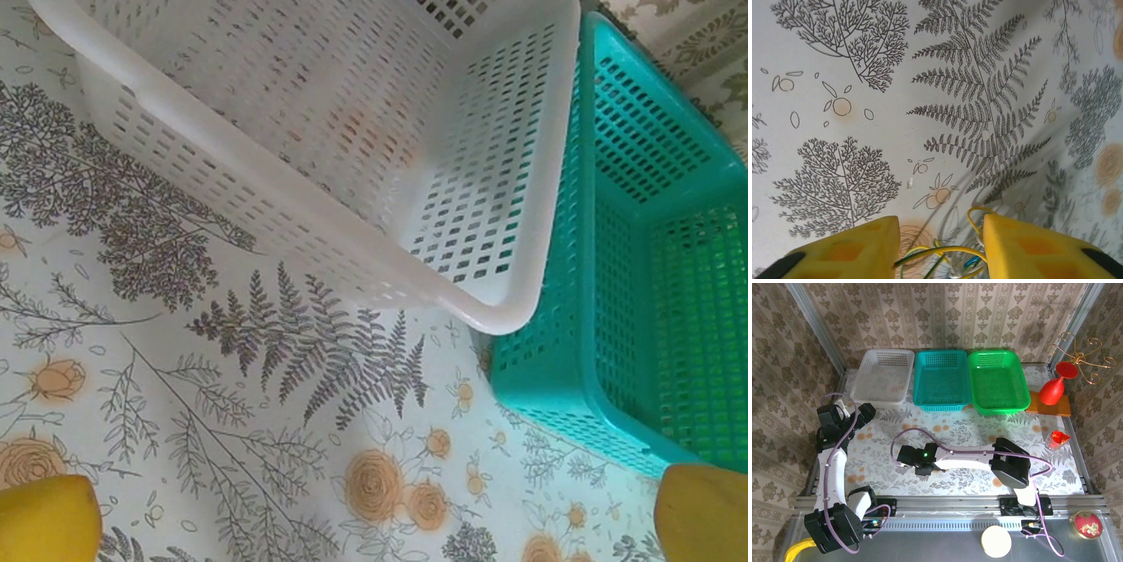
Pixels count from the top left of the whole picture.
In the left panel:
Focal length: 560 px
Check the photo: how much farther is the spot at <692, 282> than the spot at <529, 391>?
182 millimeters
Check the photo: how much farther is the spot at <622, 4> than the spot at <648, 446>?
181 millimeters
Check the photo: how much farther is the spot at <447, 98> than the spot at <166, 341>?
191 millimeters
